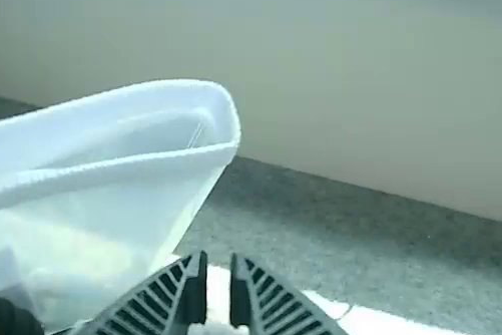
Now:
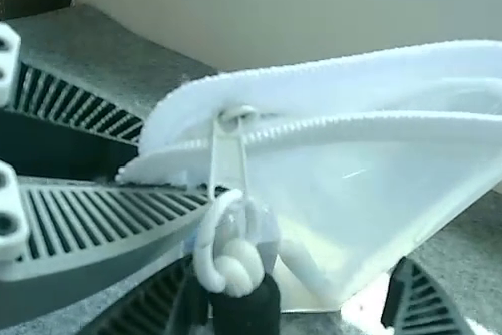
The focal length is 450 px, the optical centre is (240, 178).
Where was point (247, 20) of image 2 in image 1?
[7, 35]
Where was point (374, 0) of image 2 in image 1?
[129, 7]
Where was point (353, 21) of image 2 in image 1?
[115, 29]
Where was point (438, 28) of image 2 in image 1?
[191, 30]
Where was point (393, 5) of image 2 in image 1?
[147, 11]
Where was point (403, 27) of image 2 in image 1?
[162, 31]
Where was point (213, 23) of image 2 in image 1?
out of view
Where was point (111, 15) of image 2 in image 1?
out of view
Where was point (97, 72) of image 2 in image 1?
out of view
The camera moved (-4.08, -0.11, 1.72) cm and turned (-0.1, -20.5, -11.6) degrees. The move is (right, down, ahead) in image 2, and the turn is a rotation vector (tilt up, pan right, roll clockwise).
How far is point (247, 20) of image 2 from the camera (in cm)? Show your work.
Same point in image 1: (7, 35)
Lens distortion: small
Corrected for the turn = (7, 35) rotated by (0.1, 20.5, 11.6) degrees = (214, 23)
Shift in x = 214 − 247 = -33 px
Pixels from centre = 214 − 240 = -26 px
Depth = (focal length × move right − pixels from centre × move ahead) ÷ shift = (450 × (-4.08) − (-26) × 1.72) ÷ (-33) = (-1836 − (-44.72)) ÷ (-33) = -1791.28 ÷ (-33) = 54.3 cm
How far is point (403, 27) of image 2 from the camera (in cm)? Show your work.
Same point in image 1: (162, 31)
Lens distortion: small
Corrected for the turn = (162, 31) rotated by (0.1, 20.5, 11.6) degrees = (356, 32)
Shift in x = 356 − 403 = -47 px
Pixels from centre = 356 − 240 = 116 px
Depth = (focal length × move right − pixels from centre × move ahead) ÷ shift = (450 × (-4.08) − 116 × 1.72) ÷ (-47) = (-1836 − 199.52) ÷ (-47) = -2035.52 ÷ (-47) = 43.3 cm
